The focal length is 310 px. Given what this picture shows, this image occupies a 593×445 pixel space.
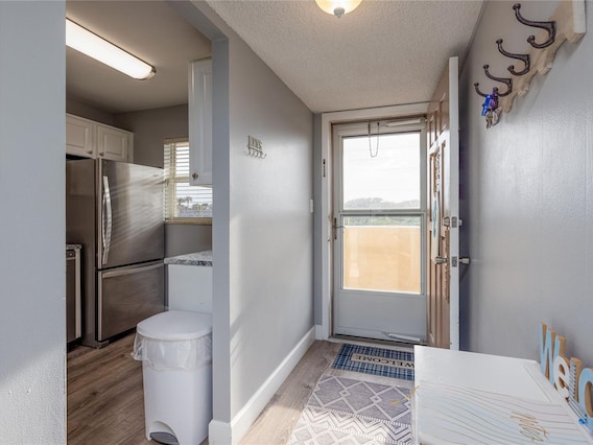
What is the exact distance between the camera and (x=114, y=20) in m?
1.85

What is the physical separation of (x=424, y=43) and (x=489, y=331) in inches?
60.6

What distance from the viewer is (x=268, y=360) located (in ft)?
6.78

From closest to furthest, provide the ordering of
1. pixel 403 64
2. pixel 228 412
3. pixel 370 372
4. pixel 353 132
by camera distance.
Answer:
pixel 228 412 → pixel 403 64 → pixel 370 372 → pixel 353 132

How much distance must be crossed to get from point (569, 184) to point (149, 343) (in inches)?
71.6

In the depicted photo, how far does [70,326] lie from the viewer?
2.82 meters

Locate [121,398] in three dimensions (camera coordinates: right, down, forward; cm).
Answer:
(-115, 116, 209)

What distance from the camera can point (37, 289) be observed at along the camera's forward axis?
0.71 m

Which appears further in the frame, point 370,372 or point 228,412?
point 370,372

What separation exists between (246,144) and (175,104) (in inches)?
79.0

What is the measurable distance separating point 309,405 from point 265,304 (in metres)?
0.69

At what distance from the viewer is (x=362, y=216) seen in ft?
9.86

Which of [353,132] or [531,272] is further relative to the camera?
[353,132]

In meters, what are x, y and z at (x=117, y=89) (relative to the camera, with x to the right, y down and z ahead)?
(-1.63, -1.22, 2.90)

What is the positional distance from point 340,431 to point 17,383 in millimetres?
1578

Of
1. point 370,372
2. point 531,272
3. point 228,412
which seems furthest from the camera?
point 370,372

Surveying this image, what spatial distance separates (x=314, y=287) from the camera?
303 centimetres

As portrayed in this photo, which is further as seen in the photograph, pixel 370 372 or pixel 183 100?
pixel 183 100

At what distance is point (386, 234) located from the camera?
9.62 feet

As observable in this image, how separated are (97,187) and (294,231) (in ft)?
6.07

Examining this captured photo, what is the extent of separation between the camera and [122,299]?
9.99 feet

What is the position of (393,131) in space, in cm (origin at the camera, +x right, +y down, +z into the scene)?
(91, -86, 288)

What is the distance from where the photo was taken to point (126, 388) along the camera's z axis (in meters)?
2.21
